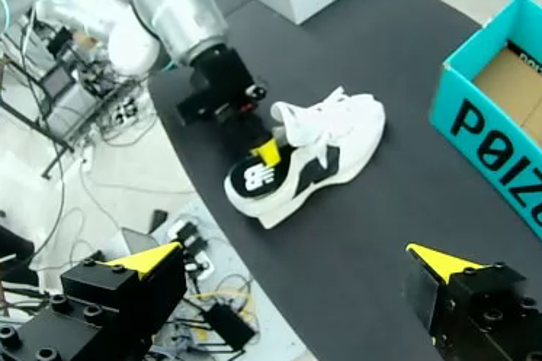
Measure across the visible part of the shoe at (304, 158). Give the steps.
Actual size ~ 24.2 cm
Opposite edges: (262, 224), (345, 96)
Apparent size = sqrt((345 - 262)**2 + (224 - 96)**2) = 153 px
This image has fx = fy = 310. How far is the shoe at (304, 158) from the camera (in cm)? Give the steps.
Distance = focal length * actual size / apparent size = 310 * 24.2 / 153 = 49.0 cm
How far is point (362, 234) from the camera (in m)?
0.466
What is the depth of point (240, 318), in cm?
102.2
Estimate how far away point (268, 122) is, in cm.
60.2
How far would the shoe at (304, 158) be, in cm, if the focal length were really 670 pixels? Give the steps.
Distance = focal length * actual size / apparent size = 670 * 24.2 / 153 = 106.0 cm
